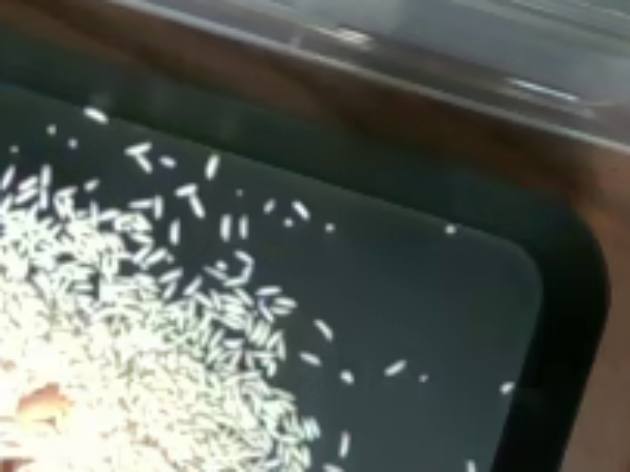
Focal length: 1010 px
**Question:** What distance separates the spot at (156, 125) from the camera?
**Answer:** 29.1 centimeters.

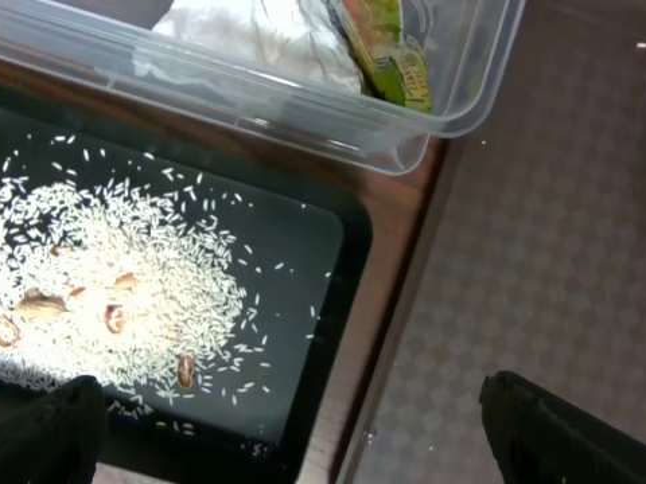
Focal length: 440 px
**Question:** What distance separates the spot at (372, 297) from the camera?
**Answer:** 29.2 centimeters.

